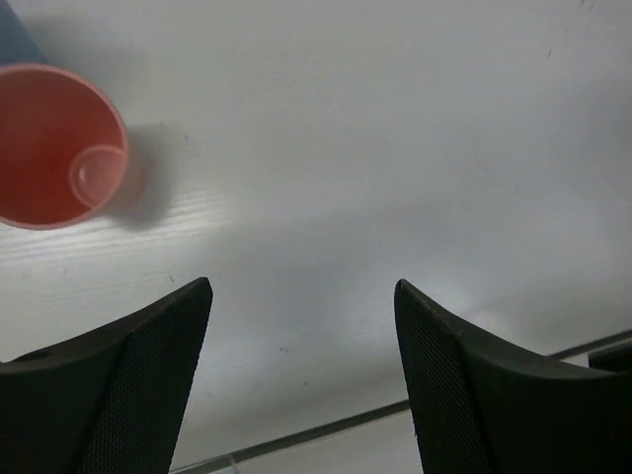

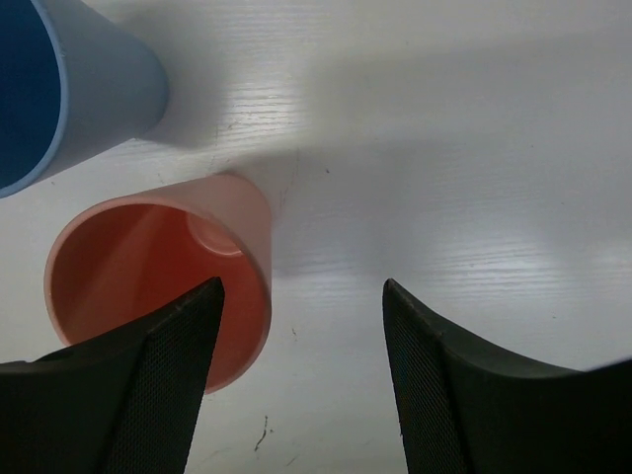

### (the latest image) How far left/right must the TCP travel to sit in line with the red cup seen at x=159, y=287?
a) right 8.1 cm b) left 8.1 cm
b)

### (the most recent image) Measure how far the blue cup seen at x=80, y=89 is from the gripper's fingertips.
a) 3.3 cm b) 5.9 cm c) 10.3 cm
c)

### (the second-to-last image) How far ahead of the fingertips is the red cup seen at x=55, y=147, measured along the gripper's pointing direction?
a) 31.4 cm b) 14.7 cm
b)

